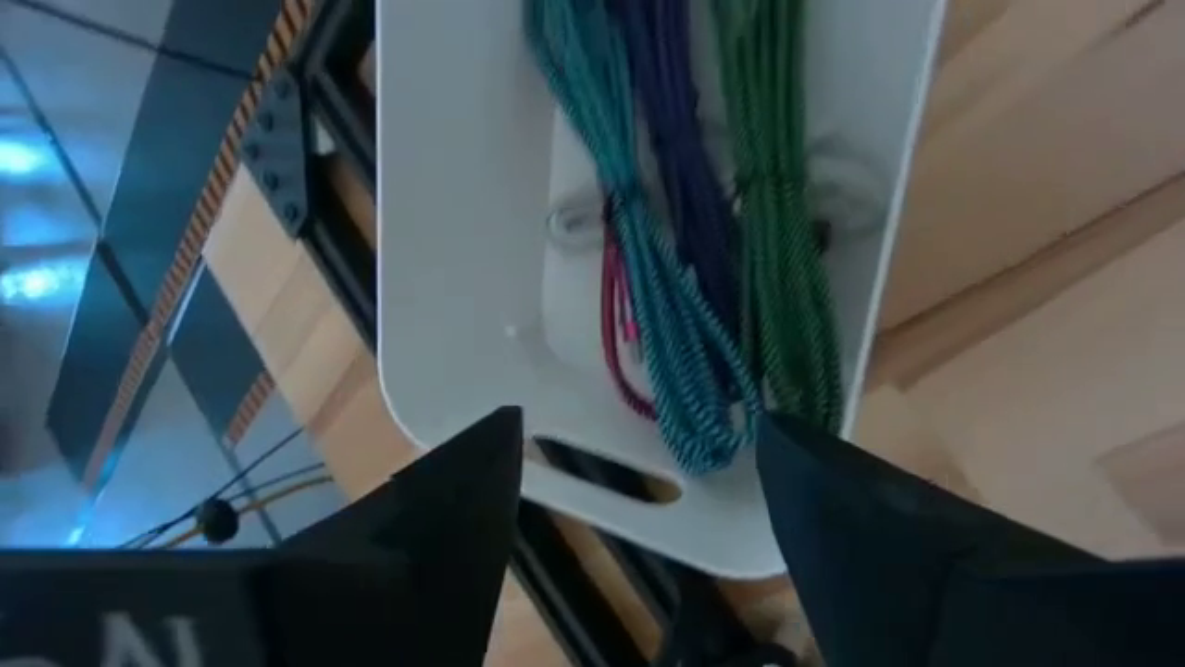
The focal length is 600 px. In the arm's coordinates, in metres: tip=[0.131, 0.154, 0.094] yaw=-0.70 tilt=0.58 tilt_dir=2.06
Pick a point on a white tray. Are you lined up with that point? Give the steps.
White tray: pixel (463, 221)
Going straight down, the gripper lands at: (755, 380)
Error right in the image ≈ -0.095 m
Error up in the image ≈ 0.046 m
Image right, in the arm's axes = (cos(yaw), sin(yaw)) = (cos(-0.70), sin(-0.70)) = (0.765, -0.644)
Image up, in the arm's axes = (-sin(yaw), cos(yaw)) = (0.644, 0.765)
Move = error right · image right + error up · image up = -0.095 · (0.765, -0.644) + 0.046 · (0.644, 0.765) = (-0.043, 0.096) m
Goal = tip + move = (0.131, 0.154) + (-0.043, 0.096) = (0.088, 0.250) m
Length of the move = √((-0.043)² + 0.096²) = 0.105 m
Lined up (within 0.02 m)? 0.105 ≥ 0.02, so no
